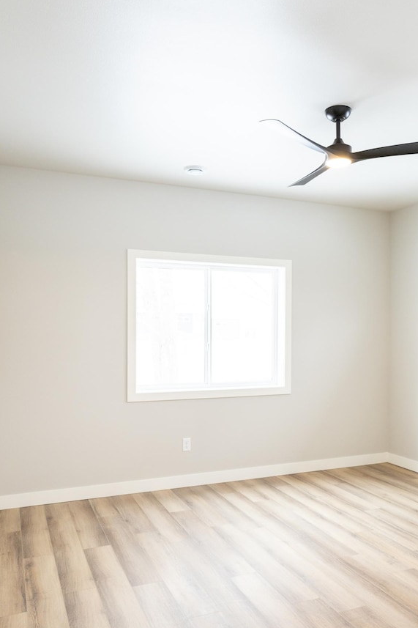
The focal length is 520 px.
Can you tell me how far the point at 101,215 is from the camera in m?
4.23

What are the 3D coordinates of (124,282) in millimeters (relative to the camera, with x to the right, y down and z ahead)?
(-697, -259, 4303)

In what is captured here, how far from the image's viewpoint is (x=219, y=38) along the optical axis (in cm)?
215

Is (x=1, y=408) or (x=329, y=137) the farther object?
(x=1, y=408)

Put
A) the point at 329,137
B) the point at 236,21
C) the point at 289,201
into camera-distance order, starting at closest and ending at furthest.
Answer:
the point at 236,21 → the point at 329,137 → the point at 289,201

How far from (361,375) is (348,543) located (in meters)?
2.22

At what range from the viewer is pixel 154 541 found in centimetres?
331

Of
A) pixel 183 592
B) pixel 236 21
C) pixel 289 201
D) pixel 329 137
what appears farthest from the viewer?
pixel 289 201

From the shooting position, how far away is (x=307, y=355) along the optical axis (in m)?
5.00

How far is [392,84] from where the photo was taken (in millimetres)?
2564

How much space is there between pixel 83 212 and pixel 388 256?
10.2ft

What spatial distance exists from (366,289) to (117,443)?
2.86 m

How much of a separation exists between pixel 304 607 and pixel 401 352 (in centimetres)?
327

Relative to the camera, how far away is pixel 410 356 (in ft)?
16.9

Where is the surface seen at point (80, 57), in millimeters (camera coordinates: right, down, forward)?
(-577, -1148, 2334)

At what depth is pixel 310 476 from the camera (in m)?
4.81

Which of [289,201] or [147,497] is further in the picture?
[289,201]

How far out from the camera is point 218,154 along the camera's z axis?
144 inches

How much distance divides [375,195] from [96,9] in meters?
3.35

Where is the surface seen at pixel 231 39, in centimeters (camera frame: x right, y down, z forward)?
(9, -113, 215)

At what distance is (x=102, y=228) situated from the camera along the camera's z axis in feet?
13.9

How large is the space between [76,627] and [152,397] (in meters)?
2.13

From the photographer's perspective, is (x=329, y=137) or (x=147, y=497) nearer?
(x=329, y=137)
